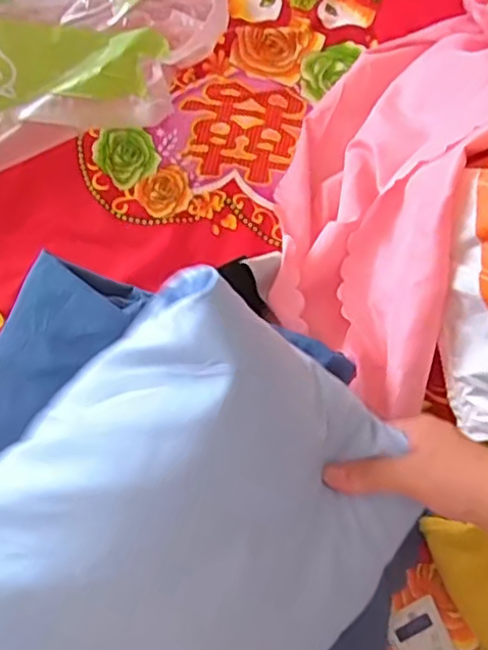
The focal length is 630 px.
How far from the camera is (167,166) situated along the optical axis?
69.7 cm

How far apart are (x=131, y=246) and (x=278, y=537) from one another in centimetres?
37.0

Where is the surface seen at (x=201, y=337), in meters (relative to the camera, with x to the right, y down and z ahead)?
(-0.024, 0.008, 0.357)

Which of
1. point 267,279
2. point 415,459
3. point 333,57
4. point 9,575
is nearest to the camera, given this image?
point 9,575

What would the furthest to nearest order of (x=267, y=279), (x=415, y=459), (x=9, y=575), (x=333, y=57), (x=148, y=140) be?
(x=333, y=57) → (x=148, y=140) → (x=267, y=279) → (x=415, y=459) → (x=9, y=575)

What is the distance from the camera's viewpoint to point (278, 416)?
0.39m

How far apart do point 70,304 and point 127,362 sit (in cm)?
19.3

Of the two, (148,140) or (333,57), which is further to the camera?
(333,57)

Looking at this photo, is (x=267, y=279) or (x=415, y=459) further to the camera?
(x=267, y=279)

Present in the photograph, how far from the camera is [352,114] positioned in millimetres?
717

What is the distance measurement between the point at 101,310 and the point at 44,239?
16.4 cm

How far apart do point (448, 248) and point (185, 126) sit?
33.6cm

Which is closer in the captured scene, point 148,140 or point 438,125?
point 438,125

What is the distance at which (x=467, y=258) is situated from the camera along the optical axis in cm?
54.1

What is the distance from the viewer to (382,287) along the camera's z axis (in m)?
0.59

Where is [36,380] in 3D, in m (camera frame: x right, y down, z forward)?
(-0.173, 0.047, 0.520)

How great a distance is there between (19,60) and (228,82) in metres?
0.23

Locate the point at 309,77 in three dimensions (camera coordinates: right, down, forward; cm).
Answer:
(7.5, -28.4, 76.7)

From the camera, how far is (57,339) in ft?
1.75

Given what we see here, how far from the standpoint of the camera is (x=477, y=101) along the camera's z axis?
0.59m

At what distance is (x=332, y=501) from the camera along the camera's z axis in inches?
16.54

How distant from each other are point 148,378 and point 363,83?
50.8 cm

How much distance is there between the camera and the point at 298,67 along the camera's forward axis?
775mm
